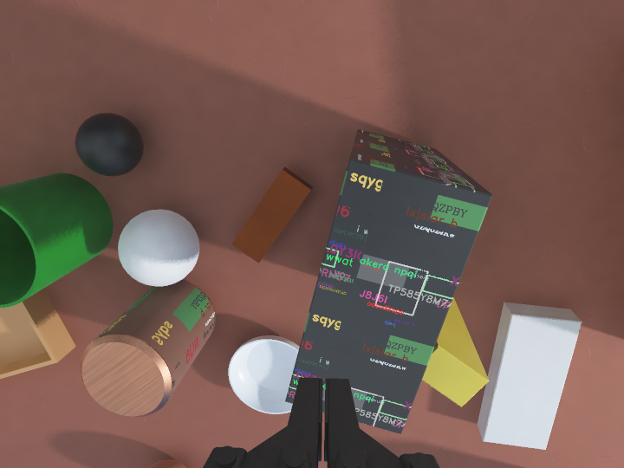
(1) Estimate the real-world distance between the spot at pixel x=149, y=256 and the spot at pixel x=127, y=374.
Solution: Approx. 9 centimetres
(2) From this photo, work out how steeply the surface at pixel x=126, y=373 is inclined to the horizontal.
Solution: Approx. 0 degrees
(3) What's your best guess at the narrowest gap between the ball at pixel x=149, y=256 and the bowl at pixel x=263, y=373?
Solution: Approx. 9 centimetres
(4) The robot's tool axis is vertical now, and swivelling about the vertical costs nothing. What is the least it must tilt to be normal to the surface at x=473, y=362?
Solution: Approx. 90 degrees
